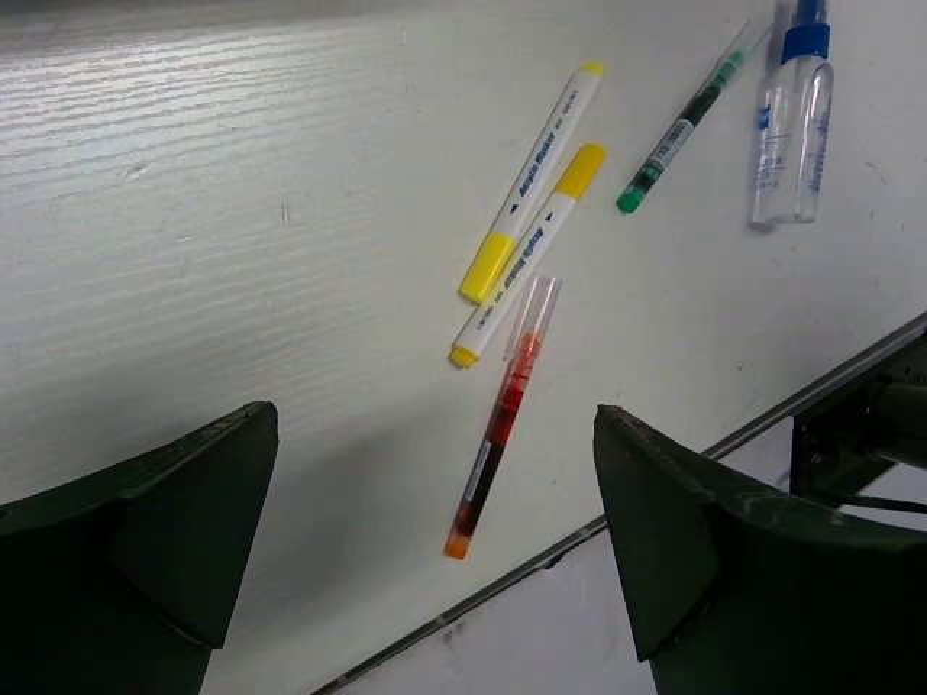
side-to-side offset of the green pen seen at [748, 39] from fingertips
16.8 centimeters right
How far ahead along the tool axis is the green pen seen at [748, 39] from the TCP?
roughly 25.3 centimeters
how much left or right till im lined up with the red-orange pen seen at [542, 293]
4.7 centimeters right
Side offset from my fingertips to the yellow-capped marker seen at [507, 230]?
2.9 centimeters right
